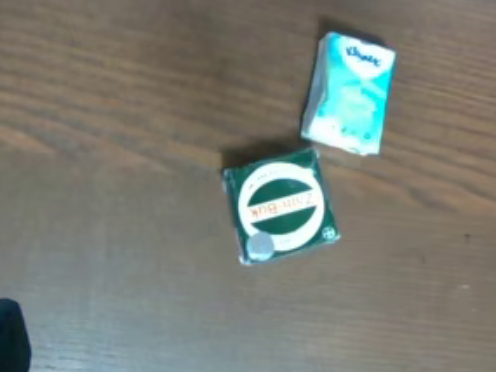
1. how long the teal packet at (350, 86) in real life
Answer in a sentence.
The overall length of the teal packet at (350, 86) works out to 76 mm.
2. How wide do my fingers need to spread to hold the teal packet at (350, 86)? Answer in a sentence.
For the teal packet at (350, 86), the width is 52 mm.
